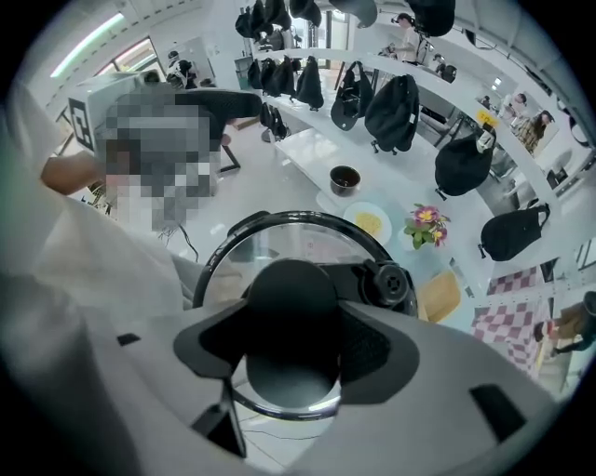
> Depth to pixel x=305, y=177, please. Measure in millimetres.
1337 mm
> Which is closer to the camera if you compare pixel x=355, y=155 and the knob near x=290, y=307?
the knob near x=290, y=307
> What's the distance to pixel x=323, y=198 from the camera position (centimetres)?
119.1 cm
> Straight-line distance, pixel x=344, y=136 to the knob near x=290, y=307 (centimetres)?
77.0 cm
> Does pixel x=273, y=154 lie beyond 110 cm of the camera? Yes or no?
yes
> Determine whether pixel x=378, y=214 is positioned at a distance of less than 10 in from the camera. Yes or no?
no
